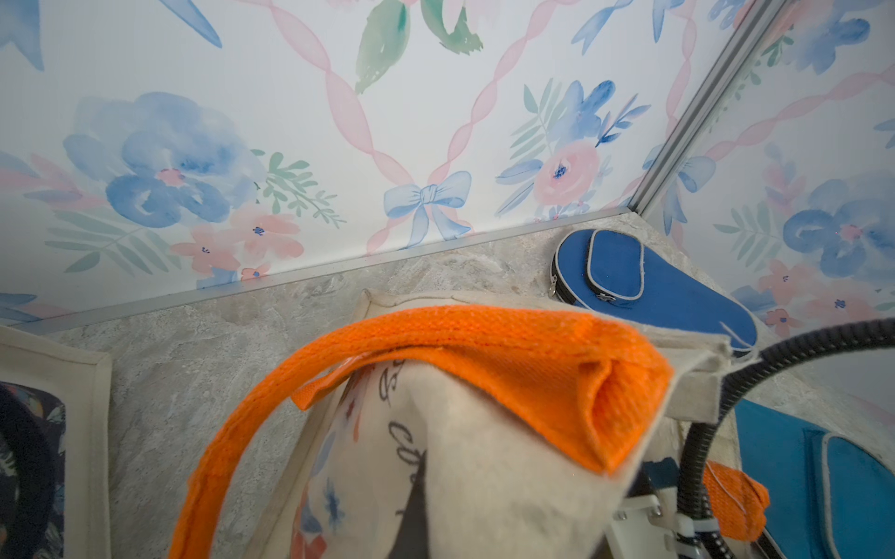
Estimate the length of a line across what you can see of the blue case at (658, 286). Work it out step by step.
Actual size ≈ 30.5 cm
Opposite edges: (554, 256), (750, 313)
Size in the image = √((750 - 554)² + (313 - 256)²) = 204 px
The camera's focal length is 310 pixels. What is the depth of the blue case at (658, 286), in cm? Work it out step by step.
Distance = focal length × actual size / size in the image = 310 × 30.5 / 204 = 46.3 cm
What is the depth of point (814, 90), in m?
0.451
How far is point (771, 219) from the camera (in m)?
0.519
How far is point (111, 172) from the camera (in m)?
0.306
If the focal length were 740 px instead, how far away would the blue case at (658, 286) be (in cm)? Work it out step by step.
Distance = focal length × actual size / size in the image = 740 × 30.5 / 204 = 110.6 cm
